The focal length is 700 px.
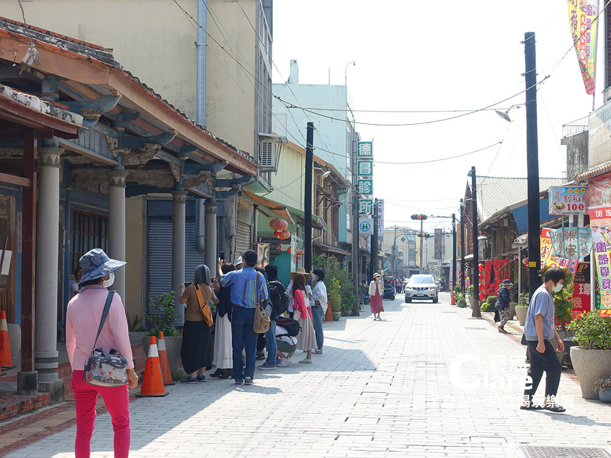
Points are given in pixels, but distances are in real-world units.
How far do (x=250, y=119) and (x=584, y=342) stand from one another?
12.7m

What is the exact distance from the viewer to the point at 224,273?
39.9 ft

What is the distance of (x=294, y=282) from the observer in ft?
44.5

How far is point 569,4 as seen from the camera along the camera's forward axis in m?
16.0

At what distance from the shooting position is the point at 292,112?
4962cm

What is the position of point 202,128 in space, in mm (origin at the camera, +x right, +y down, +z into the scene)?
(-1765, -1723, 12008)

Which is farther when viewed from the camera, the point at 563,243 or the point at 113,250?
the point at 563,243

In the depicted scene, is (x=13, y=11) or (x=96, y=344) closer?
(x=96, y=344)

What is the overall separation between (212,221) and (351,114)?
39.1 m

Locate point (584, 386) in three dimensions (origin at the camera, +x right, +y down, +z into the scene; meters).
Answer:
(3.68, 2.08, 9.25)

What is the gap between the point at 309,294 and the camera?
14.2 m

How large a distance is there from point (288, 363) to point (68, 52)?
23.2ft

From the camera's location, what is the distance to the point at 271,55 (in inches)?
907

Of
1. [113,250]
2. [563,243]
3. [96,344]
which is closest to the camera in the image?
[96,344]

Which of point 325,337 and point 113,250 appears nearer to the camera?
point 113,250

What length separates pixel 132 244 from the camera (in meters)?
17.5

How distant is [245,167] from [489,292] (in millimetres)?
21332

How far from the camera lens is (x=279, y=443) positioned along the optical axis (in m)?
6.75

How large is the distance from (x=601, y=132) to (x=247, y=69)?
9639mm

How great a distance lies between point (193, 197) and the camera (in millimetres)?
16141

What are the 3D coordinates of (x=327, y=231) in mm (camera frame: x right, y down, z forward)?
(1439, 177, 45188)

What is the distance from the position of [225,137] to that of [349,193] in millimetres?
33585

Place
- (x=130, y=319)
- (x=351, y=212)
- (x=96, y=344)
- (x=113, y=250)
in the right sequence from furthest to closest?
1. (x=351, y=212)
2. (x=130, y=319)
3. (x=113, y=250)
4. (x=96, y=344)
